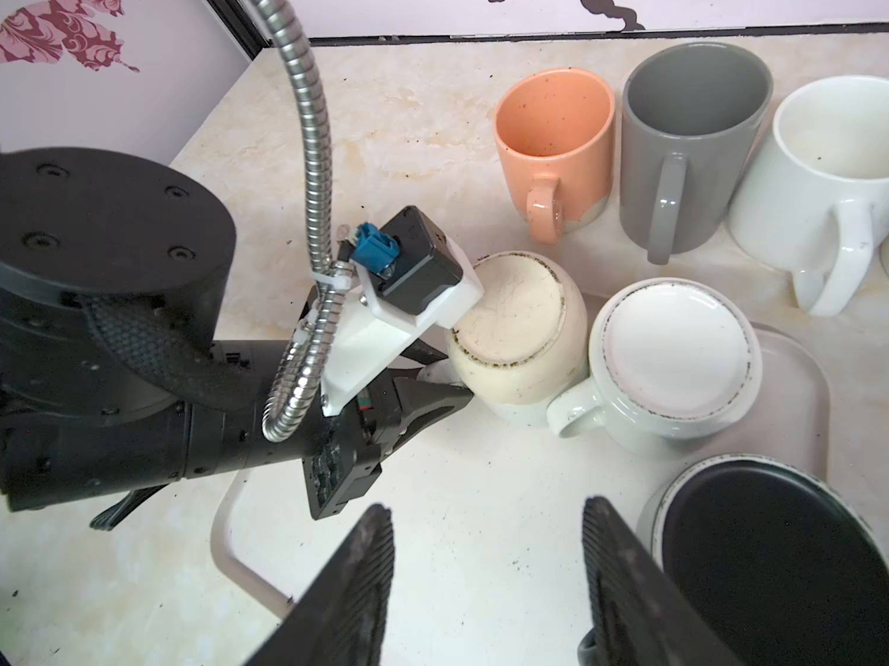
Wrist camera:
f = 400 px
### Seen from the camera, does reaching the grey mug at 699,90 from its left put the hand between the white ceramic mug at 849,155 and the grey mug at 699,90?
no

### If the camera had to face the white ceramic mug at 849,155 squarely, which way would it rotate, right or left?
right

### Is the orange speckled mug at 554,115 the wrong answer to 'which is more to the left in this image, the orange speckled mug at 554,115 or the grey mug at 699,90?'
no

